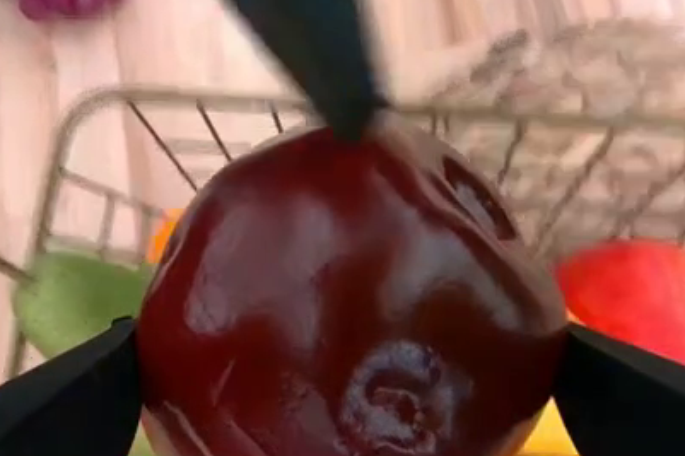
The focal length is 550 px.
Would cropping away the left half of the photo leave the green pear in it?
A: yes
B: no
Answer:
B: no
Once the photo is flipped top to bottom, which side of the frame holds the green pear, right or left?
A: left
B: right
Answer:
A: left
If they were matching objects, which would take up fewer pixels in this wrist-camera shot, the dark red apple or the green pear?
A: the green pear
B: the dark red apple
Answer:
A: the green pear
